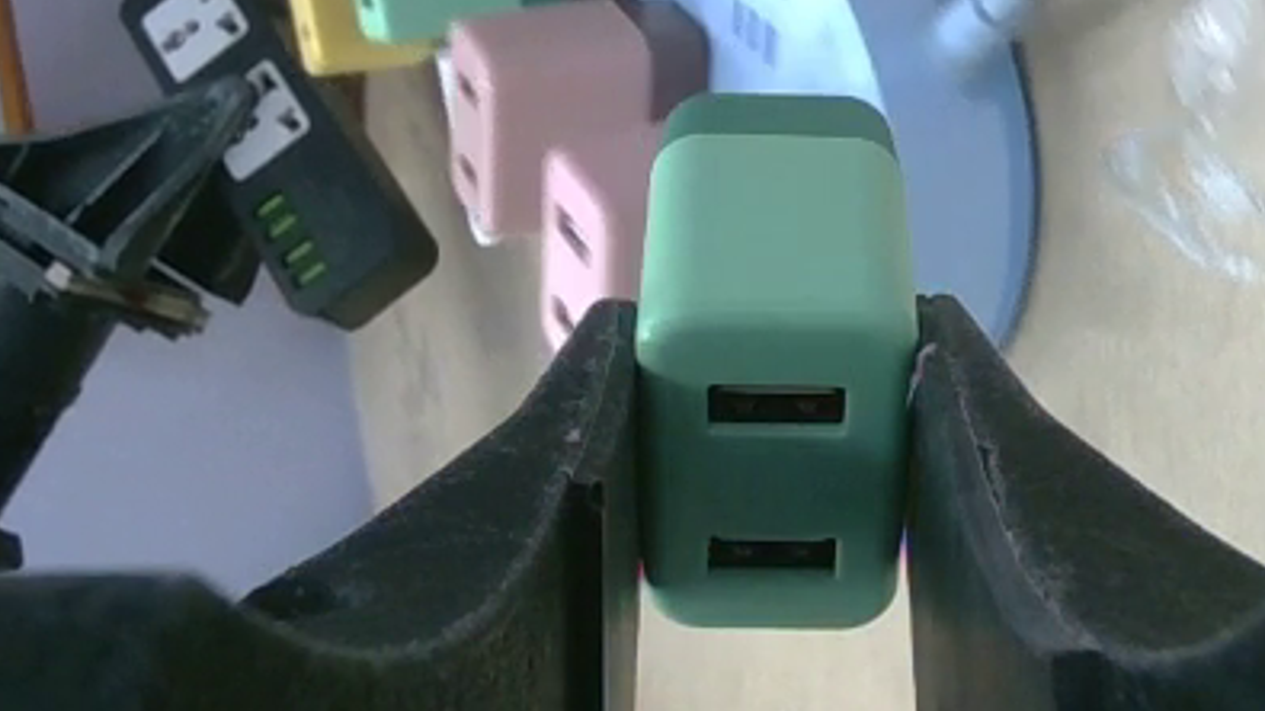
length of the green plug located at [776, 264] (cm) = 5.5
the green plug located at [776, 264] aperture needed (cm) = 2.4
